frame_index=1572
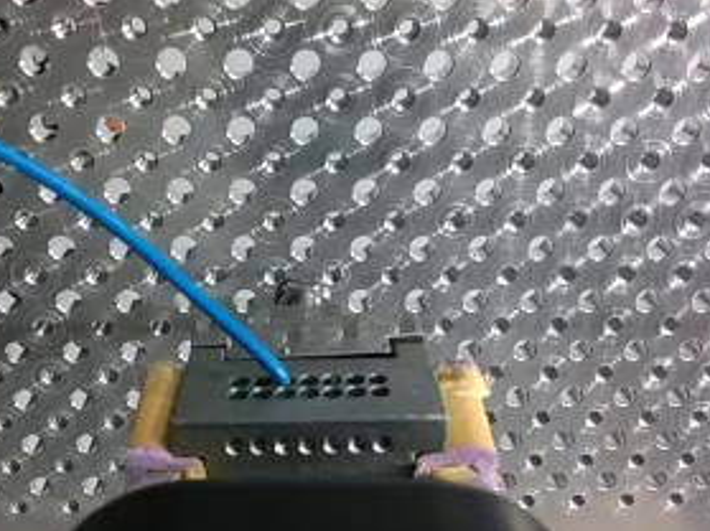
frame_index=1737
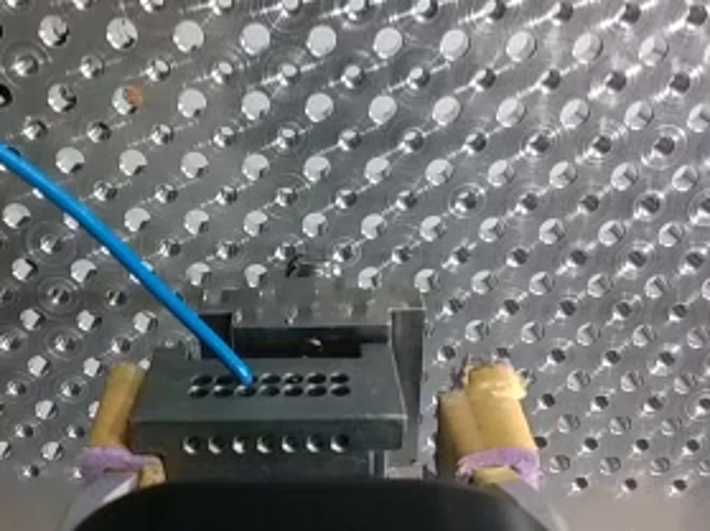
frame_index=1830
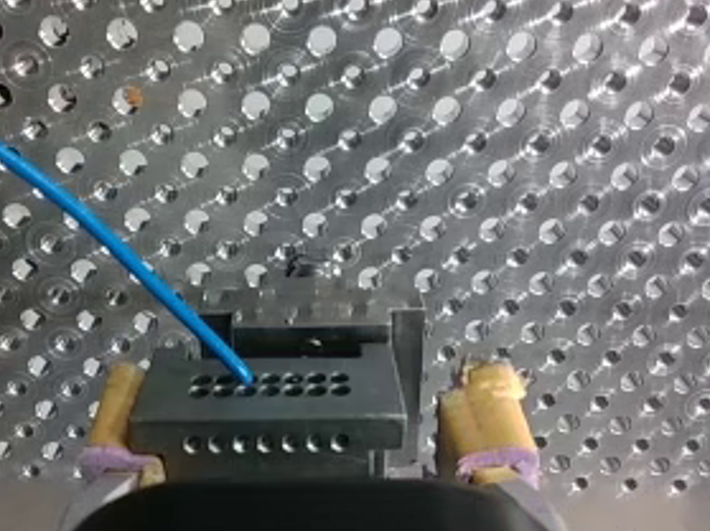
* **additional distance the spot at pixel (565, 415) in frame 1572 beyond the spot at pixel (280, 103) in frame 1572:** 5.7 centimeters
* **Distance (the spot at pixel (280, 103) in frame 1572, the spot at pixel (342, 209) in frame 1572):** 4.1 centimeters
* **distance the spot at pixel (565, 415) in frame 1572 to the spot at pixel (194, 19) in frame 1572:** 19.7 centimeters
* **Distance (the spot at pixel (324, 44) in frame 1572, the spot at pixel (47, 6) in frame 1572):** 8.3 centimeters
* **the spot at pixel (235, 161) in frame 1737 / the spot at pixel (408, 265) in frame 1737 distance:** 7.1 centimeters
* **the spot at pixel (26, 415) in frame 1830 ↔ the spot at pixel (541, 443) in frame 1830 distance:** 20.4 centimeters
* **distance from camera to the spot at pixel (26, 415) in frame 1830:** 29.1 centimeters
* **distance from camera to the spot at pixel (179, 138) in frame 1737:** 24.9 centimeters
